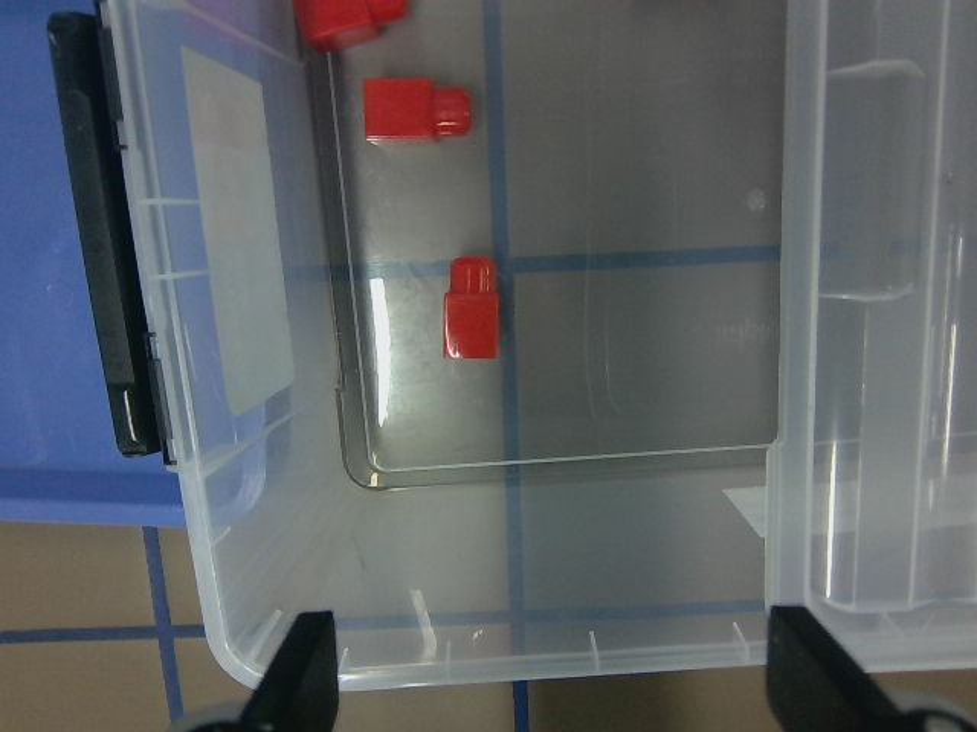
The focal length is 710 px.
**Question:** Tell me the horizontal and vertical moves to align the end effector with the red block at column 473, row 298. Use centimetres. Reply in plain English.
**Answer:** Move 2.5 centimetres to the left and 7.0 centimetres up.

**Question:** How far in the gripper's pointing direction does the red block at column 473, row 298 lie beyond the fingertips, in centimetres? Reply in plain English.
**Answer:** 24.8 centimetres or so.

